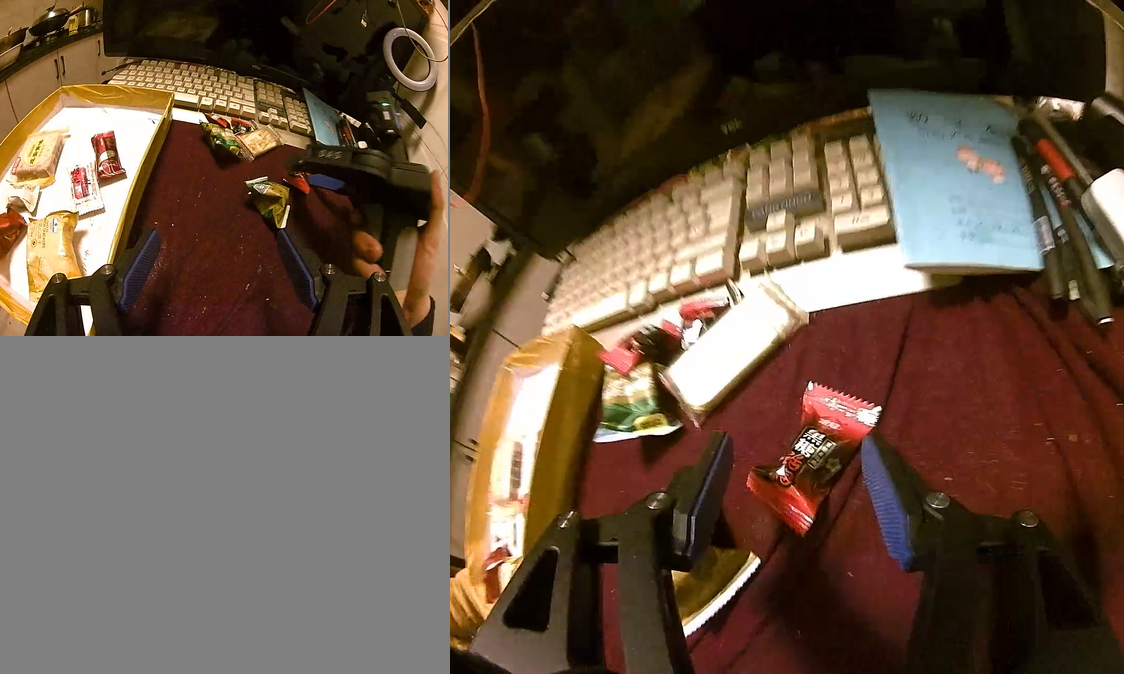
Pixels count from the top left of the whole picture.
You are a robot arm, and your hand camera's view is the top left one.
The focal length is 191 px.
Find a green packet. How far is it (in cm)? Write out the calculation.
Position in the image: (271, 197)
Edge pixels: (256, 207), (289, 194)
Apparent size = √((289 - 256)² + (207 - 194)²) = 35 px
Physical size ≈ 3.9 cm
Depth = focal length × physical size / apparent size = 191 × 3.9 / 35 = 21.3 cm
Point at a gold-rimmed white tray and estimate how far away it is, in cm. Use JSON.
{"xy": [141, 169], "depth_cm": 15.8}
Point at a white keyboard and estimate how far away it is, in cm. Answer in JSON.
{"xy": [208, 88], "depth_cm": 32.0}
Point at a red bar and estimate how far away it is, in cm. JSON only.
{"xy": [107, 154], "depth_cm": 19.3}
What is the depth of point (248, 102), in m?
0.32
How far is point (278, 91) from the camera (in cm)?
37.0
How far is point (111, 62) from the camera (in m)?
1.14
